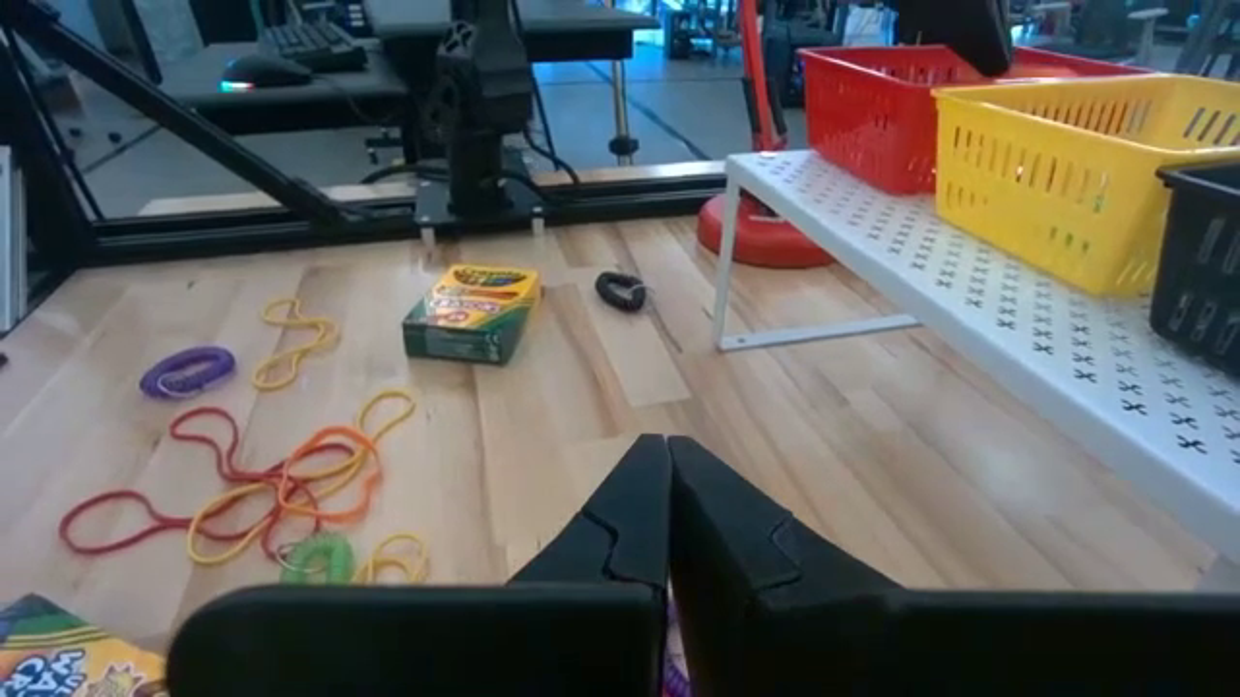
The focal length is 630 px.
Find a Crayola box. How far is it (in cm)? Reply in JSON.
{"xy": [462, 326], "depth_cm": 42.8}
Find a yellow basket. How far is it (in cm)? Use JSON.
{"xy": [1056, 146], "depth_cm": 22.7}
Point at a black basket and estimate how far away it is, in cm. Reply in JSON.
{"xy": [1194, 308], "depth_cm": 19.4}
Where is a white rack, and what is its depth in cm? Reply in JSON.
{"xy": [1144, 403], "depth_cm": 17.9}
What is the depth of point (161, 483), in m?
0.339
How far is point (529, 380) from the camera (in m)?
0.422
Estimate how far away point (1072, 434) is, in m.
0.183
